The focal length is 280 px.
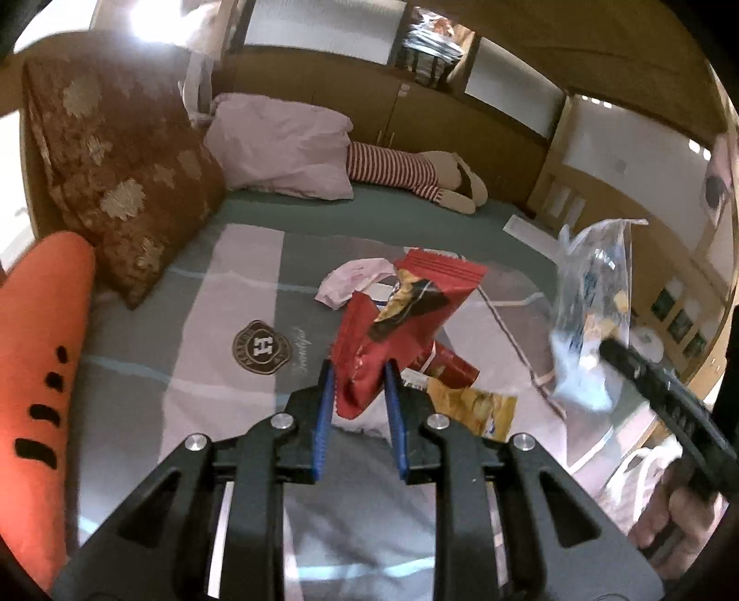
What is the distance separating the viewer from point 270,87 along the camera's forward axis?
37.85 inches

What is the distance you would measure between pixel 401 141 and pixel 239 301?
47.50 inches

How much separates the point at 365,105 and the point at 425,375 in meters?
1.240

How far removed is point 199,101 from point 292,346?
3.328ft

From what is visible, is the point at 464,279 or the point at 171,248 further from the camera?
the point at 171,248

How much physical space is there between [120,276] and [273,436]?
407 mm

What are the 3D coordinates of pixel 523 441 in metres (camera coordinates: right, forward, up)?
(0.045, 0.061, -0.039)

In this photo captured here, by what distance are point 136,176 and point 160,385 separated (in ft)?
1.039

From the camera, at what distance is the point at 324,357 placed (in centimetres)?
36.4

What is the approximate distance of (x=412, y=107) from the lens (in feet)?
3.711

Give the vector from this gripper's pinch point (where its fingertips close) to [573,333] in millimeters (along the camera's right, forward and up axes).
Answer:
(149, 24, 11)

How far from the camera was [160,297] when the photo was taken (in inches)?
13.98

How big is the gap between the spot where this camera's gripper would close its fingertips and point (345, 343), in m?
0.018

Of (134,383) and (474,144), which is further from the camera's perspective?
(474,144)

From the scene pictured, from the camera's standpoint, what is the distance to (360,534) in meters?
0.198

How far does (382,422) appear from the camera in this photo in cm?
26.5

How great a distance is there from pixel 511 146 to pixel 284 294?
5.223 ft

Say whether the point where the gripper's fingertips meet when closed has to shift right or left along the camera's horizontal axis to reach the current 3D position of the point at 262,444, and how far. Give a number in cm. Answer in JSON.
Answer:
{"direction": "left", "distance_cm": 2.5}

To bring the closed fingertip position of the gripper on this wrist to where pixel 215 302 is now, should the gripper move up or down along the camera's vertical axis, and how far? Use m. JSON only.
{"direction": "up", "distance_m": 0.029}

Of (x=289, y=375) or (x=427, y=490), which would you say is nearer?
(x=427, y=490)

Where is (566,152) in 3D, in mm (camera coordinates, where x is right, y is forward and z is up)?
(1305, 1249, 911)

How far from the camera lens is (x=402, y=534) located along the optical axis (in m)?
0.203

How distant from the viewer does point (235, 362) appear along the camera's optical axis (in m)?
0.319

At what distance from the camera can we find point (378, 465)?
264 millimetres

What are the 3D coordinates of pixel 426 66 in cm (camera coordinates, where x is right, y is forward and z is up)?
(36.3, 110.9, 123.1)

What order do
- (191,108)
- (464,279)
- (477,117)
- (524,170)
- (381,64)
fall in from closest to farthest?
(464,279) → (191,108) → (381,64) → (477,117) → (524,170)

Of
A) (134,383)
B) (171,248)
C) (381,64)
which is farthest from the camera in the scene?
(381,64)
